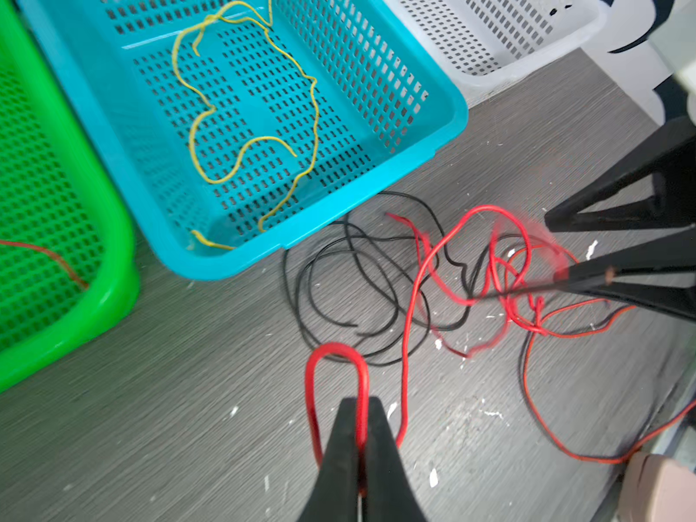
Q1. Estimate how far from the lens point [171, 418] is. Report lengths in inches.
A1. Roughly 9.3 inches.

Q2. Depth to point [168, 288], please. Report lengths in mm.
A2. Roughly 263 millimeters.

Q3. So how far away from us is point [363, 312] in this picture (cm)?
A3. Roughly 28.5 centimeters.

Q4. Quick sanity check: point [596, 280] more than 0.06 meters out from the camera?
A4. Yes.

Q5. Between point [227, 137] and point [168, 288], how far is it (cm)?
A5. Roughly 15.6 centimeters.

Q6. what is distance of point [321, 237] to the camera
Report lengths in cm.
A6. Roughly 30.1 centimeters.

